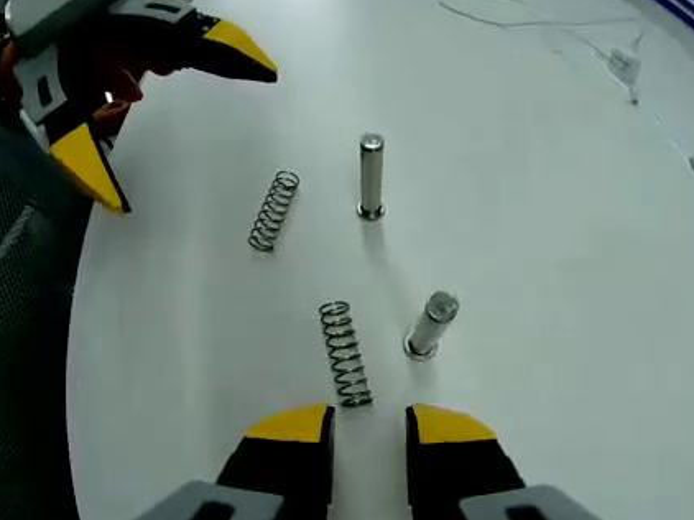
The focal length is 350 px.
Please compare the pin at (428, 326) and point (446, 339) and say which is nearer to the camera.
The pin at (428, 326).
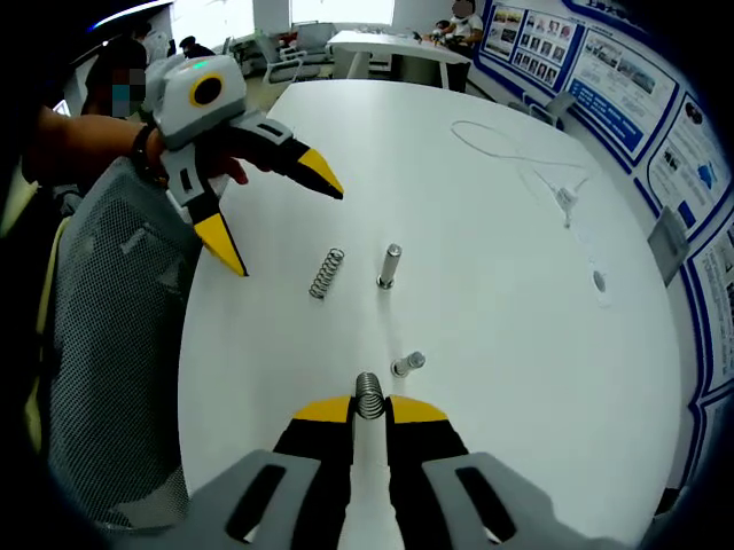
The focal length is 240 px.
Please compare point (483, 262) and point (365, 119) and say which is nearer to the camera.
Point (483, 262).
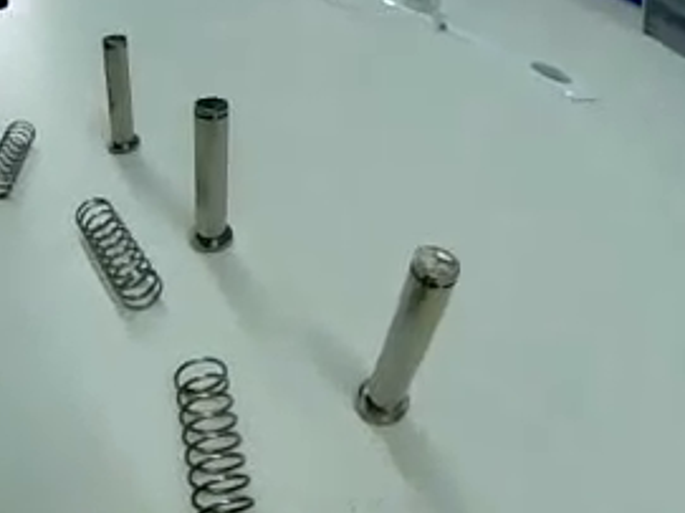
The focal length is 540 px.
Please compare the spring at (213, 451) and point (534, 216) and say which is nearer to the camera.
The spring at (213, 451).
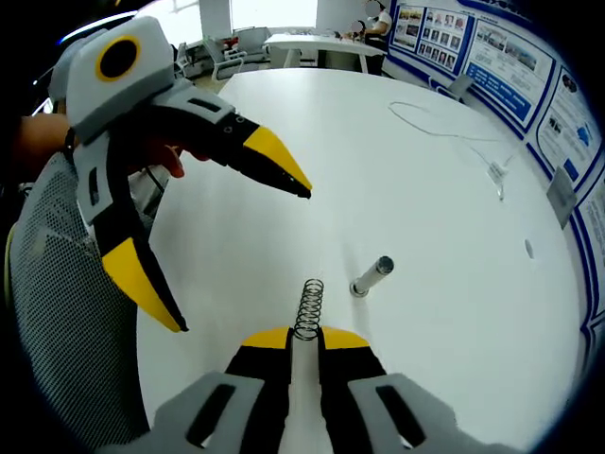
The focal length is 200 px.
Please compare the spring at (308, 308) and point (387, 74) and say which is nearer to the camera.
The spring at (308, 308).
